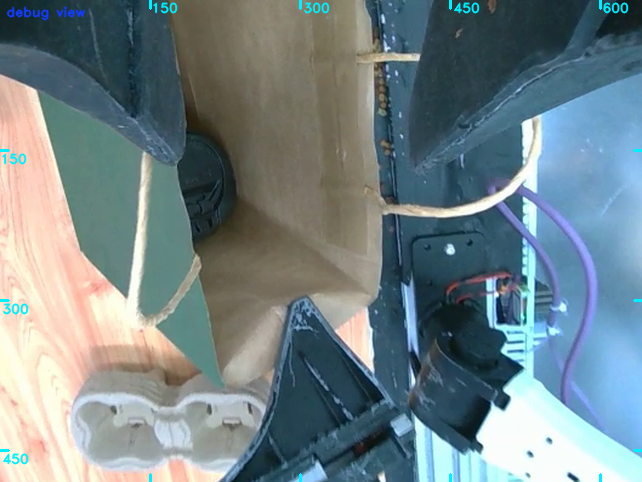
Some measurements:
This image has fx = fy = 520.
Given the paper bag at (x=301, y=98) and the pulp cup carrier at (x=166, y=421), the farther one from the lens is the pulp cup carrier.
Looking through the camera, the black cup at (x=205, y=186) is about 40.7 centimetres away.
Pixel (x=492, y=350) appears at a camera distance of 44.5 centimetres.
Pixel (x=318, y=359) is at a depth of 28.5 centimetres.
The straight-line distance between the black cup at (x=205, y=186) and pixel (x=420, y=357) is 29.6 centimetres.
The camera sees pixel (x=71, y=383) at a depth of 59.9 centimetres.
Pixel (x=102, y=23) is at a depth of 7.3 centimetres.
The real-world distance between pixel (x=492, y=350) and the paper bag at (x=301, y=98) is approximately 26.3 centimetres.
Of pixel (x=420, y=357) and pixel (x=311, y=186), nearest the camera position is pixel (x=311, y=186).
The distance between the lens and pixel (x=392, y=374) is 59.9 centimetres.
